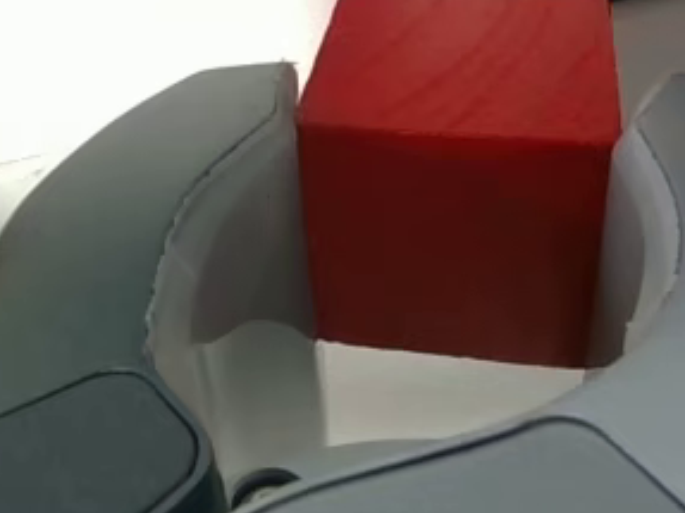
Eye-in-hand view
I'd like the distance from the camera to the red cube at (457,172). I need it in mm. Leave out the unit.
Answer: 109
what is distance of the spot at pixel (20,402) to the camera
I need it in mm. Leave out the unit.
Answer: 75
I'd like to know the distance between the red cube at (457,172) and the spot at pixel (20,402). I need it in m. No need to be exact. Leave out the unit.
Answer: 0.06
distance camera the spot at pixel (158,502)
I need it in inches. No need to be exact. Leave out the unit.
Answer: 3
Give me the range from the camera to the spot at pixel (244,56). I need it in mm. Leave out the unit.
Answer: 201
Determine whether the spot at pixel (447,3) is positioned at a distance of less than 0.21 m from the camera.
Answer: Yes
